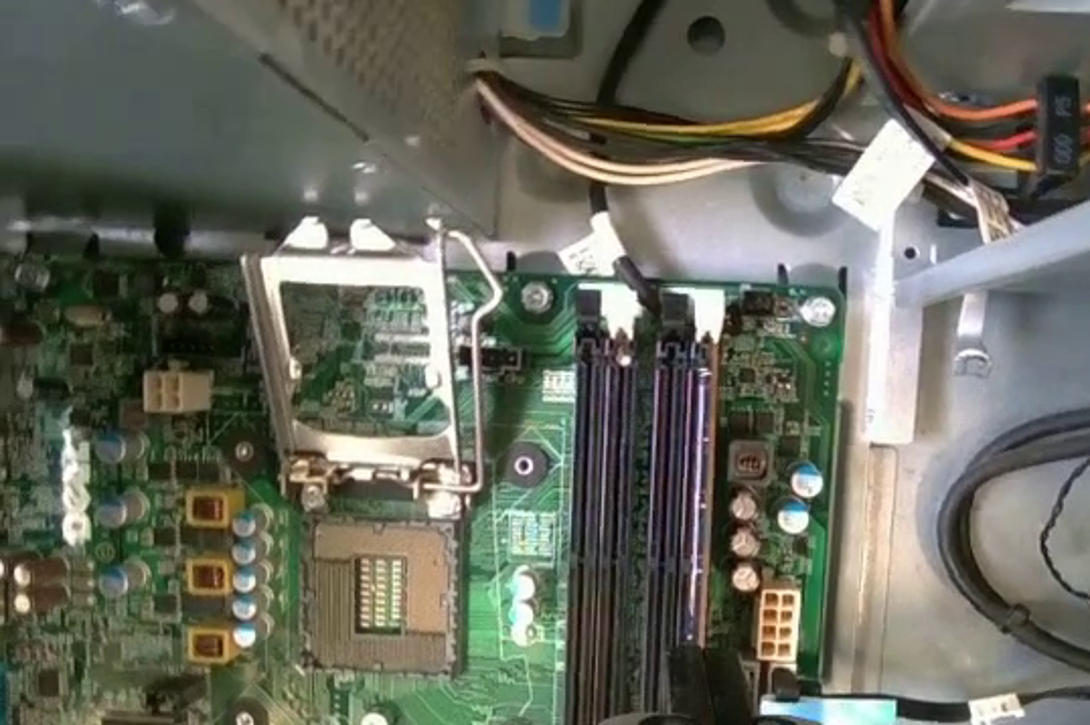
**In the picture, is moving to the empty processor socket from the centre a move away from or towards the left edge?
A. away from
B. towards**
B.

**With pixel columns counted from the left edge, is the centre column minus the empty processor socket's column positive or negative?
A. positive
B. negative**
A.

